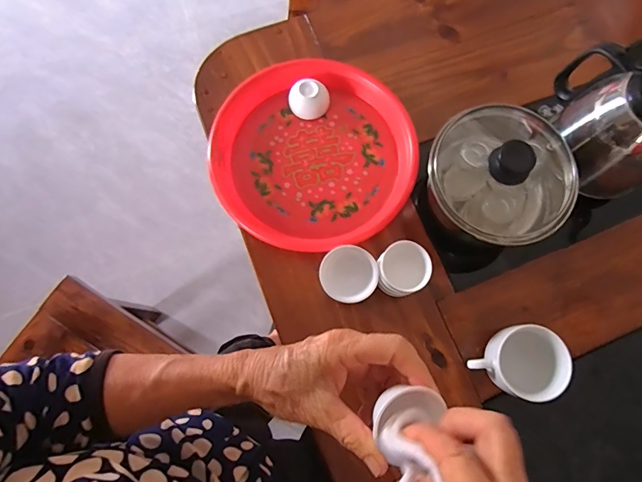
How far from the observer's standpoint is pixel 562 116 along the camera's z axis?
1.599ft

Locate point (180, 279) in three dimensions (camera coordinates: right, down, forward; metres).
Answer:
(-0.410, 0.114, 1.223)

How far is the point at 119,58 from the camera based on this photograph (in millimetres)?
1486

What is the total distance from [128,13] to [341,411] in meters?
1.67

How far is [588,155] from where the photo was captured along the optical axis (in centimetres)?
46.7

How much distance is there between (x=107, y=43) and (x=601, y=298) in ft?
5.42

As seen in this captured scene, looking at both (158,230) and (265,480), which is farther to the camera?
(158,230)

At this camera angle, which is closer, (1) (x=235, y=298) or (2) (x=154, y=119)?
(1) (x=235, y=298)

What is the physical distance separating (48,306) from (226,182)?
562 mm

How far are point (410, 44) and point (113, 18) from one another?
132.0cm

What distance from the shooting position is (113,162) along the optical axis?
1.37m

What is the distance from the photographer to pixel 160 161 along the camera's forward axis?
1361mm

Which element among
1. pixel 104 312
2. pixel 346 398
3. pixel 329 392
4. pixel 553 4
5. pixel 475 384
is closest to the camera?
pixel 329 392

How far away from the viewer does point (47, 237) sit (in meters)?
1.30

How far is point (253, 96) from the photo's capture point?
54.2 centimetres

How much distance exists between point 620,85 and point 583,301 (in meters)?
0.25

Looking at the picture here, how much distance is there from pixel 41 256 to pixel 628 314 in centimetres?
146.1

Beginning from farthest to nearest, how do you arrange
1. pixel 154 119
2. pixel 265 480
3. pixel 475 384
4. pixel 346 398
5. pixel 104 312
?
pixel 154 119, pixel 104 312, pixel 475 384, pixel 265 480, pixel 346 398

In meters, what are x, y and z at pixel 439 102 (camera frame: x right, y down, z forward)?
(0.169, -0.195, 0.560)

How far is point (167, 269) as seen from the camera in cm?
123.7

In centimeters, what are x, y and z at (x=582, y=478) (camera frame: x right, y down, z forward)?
(29.0, 26.2, 42.8)

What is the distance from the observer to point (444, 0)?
59.1 cm

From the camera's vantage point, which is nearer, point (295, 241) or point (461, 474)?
point (461, 474)
